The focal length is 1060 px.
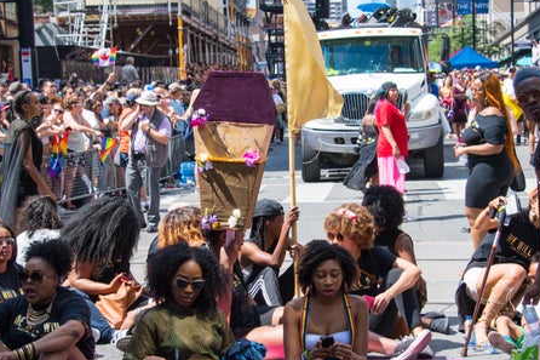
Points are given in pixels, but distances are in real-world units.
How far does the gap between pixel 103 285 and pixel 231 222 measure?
1.14 m

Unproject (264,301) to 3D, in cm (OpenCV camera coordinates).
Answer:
(-4, 86, 746)

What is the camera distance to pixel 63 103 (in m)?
16.7

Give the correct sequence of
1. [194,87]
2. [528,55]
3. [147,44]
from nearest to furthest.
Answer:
[194,87] → [147,44] → [528,55]

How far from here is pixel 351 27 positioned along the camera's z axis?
68.8 ft

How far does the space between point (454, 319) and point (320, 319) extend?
107 inches

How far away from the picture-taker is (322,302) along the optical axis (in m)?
5.66

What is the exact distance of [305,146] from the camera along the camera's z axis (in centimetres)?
1860

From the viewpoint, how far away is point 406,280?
6923mm

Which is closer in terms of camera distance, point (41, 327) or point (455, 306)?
point (41, 327)

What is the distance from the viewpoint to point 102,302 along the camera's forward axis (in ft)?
25.9

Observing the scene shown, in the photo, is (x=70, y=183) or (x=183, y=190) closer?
(x=70, y=183)

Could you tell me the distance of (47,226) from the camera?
324 inches

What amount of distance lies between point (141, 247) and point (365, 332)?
6.85 metres

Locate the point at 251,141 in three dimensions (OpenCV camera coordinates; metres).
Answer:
(-0.14, -0.29, 7.87)

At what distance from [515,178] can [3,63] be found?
966 inches

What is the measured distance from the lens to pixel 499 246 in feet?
23.8

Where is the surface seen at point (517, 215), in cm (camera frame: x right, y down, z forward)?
(168, 24, 717)

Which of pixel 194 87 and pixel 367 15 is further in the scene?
pixel 194 87

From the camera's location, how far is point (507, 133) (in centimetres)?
953

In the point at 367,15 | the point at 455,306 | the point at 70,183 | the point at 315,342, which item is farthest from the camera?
the point at 367,15

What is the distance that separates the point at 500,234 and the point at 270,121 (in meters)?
1.87

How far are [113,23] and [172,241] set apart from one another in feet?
132
